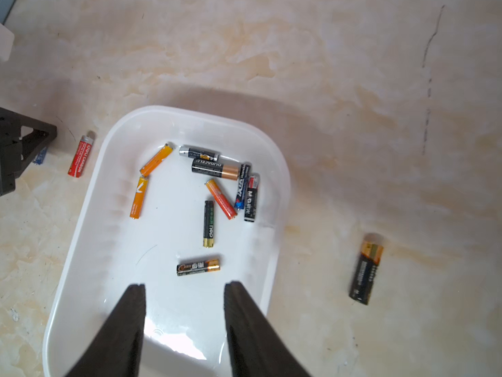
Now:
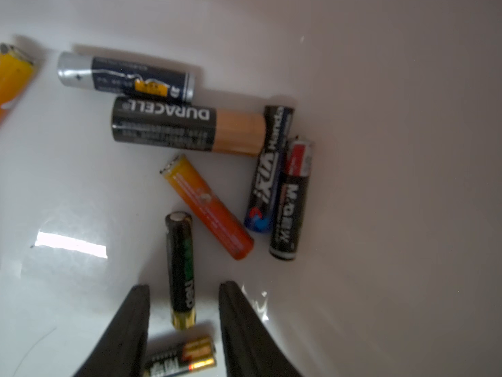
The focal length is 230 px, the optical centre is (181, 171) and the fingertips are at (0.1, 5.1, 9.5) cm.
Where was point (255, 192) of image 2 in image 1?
[237, 193]
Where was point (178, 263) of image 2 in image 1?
[207, 216]
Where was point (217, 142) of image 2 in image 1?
[223, 174]
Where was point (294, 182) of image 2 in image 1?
[251, 190]
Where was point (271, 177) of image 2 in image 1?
[241, 187]
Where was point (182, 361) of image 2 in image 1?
[205, 264]
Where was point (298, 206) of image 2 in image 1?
[253, 199]
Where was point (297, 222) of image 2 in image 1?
[253, 206]
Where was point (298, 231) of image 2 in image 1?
[254, 210]
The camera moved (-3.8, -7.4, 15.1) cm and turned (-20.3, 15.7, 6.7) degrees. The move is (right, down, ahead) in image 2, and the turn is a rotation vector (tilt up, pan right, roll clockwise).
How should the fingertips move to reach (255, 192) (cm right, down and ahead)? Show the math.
Same point in image 1: (237, 193)
Lens distortion: small
With the camera's turn undone = (237, 193) rotated by (20.3, -15.7, -6.7) degrees = (170, 107)
Shift in x = 170 - 255 = -85 px
Pixels from centre = 170 - 181 = -11 px
Depth = (focal length · move right - pixels from centre · move ahead) / shift = (230 · (-3.8) - (-11) · 15.1) / (-85) = (-874 - (-166.1)) / (-85) = -707.9 / (-85) = 8.3 cm
Right of the camera = (x - centre x) · depth / focal length = (255 - 181) · 8.3 / 230 = 2.7 cm
Down from the camera = (y - centre y) · depth / focal length = (192 - 171) · 8.3 / 230 = 0.8 cm
Offset = (right, down, depth) - fingertips = (2.7, 0.8, 8.3) - (0.1, 5.1, 9.5) = (2.6, -4.3, -1.2) cm
Would the fingertips close on that exact spot? no
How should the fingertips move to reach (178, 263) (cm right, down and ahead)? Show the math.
Same point in image 1: (207, 216)
Lens distortion: small
With the camera's turn undone = (207, 216) rotated by (20.3, -15.7, -6.7) degrees = (143, 134)
Shift in y = 134 - 263 = -129 px
Pixels from centre = 134 - 171 = -37 px
Depth = (focal length · move down - pixels from centre · move ahead) / shift = (230 · (-7.4) - (-37) · 15.1) / (-129) = (-1702 - (-558.7)) / (-129) = -1143.3 / (-129) = 8.9 cm
Right of the camera ≈ -0.1 cm
Down from the camera ≈ 3.3 cm
Offset = (right, down, depth) - fingertips = (-0.1, 3.3, 8.9) - (0.1, 5.1, 9.5) = (-0.2, -1.8, -0.6) cm
Would the fingertips close on that exact spot? no
